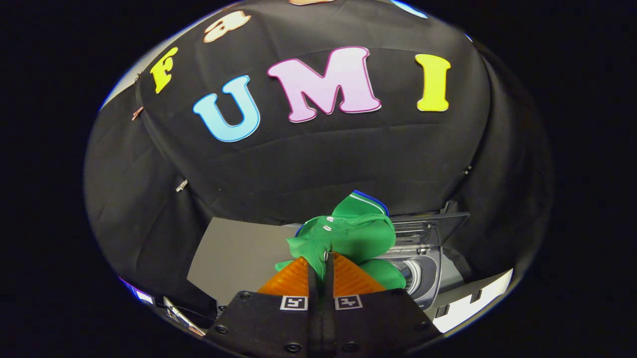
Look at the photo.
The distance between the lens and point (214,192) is 96 centimetres.
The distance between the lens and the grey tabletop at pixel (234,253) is 36 centimetres.
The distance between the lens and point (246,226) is 42 centimetres.
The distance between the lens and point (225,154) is 70 centimetres.
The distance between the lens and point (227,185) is 89 centimetres.
